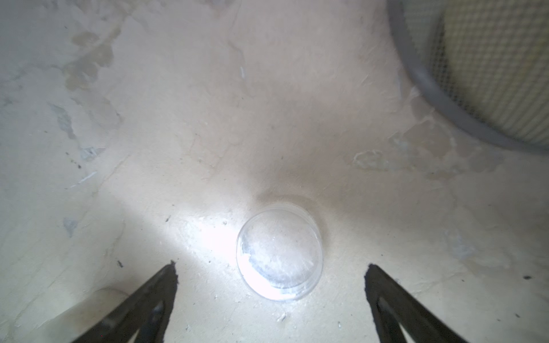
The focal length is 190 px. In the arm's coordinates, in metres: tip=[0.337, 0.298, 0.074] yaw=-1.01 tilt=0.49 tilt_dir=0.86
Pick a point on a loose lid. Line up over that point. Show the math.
Loose lid: at (281, 253)
Where the gripper would land: (283, 238)
Offset right in the picture ~ -0.002 m
Offset up in the picture ~ -0.011 m
Picture right, in the arm's axes = (cos(yaw), sin(yaw)) = (cos(-1.01), sin(-1.01)) = (0.532, -0.847)
Picture up, in the arm's axes = (-sin(yaw), cos(yaw)) = (0.847, 0.532)
Move = offset right * picture right + offset up * picture up = -0.002 * (0.532, -0.847) + (-0.011) * (0.847, 0.532) = (-0.010, -0.004) m
New position = tip + move = (0.337, 0.298) + (-0.010, -0.004) = (0.327, 0.294) m
Length of the move = sqrt((-0.010)**2 + (-0.004)**2) = 0.011 m
Lined up already (within 0.02 m)? 0.011 < 0.02, so yes
